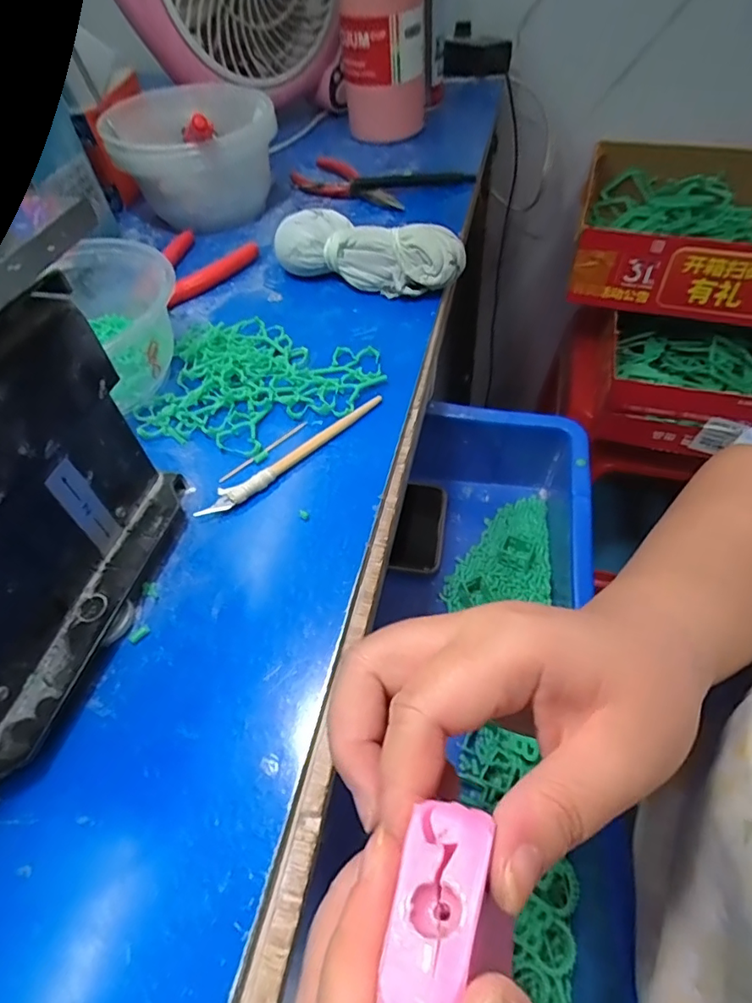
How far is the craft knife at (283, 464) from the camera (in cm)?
28.7
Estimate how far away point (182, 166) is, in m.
0.399
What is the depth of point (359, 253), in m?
0.358
